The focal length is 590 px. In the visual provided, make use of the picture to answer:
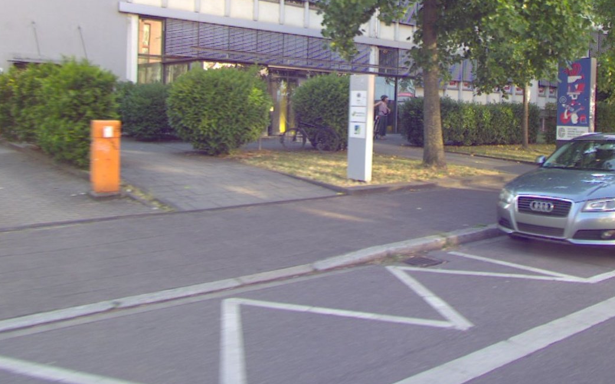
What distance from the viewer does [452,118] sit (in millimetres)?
20035

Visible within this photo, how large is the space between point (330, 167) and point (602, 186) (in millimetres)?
6622

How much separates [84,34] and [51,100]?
1107cm

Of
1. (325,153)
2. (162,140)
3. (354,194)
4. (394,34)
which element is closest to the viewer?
(354,194)

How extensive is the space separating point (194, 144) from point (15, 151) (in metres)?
4.44

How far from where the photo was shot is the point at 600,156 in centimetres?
875

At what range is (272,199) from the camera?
953cm

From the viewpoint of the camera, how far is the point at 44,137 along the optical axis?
12.1m

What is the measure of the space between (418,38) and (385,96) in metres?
13.1

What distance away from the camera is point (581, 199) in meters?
6.57

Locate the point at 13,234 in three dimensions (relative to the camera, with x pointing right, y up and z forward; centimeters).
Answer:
(-336, -45, 692)

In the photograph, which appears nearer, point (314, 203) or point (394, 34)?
point (314, 203)

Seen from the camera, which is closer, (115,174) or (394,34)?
(115,174)

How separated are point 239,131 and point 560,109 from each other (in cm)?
957

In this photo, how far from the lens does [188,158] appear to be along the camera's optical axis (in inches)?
537

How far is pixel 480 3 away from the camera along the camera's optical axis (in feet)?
41.0

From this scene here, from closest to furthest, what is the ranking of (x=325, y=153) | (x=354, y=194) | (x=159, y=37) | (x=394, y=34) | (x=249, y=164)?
(x=354, y=194) → (x=249, y=164) → (x=325, y=153) → (x=159, y=37) → (x=394, y=34)

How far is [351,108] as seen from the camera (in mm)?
11583

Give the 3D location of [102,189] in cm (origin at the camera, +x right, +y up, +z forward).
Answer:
(-313, 4, 916)

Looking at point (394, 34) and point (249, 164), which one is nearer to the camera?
point (249, 164)

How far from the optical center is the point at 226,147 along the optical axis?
14409 mm

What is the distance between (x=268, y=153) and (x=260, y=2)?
13.3 m

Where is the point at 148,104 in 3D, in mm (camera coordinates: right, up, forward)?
(-4753, 2541, 17527)
